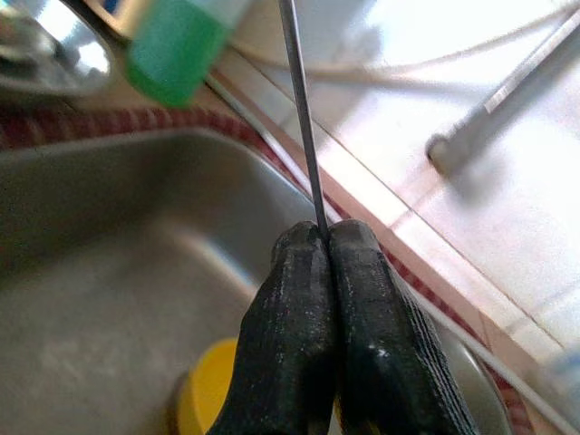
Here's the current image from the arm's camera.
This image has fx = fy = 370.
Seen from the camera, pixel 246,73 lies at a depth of 45.0 cm.
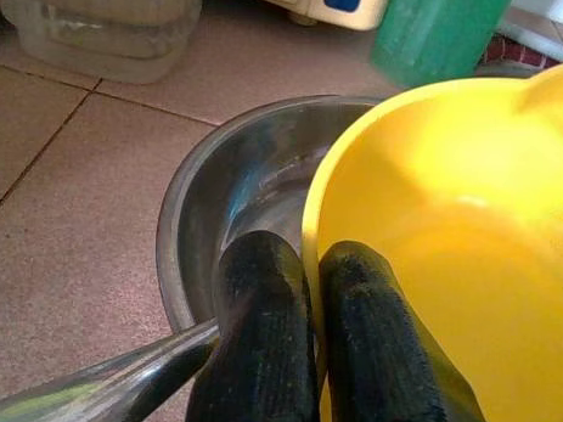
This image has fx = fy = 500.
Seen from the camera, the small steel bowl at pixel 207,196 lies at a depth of 15.8 cm.
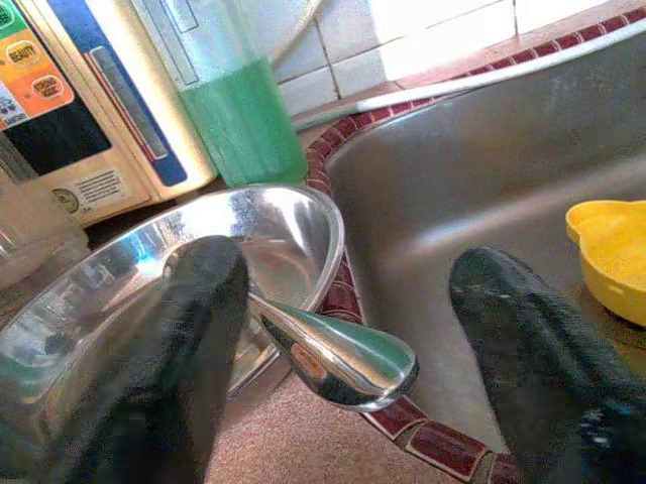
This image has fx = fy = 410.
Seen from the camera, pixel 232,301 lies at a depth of 8.6 cm.
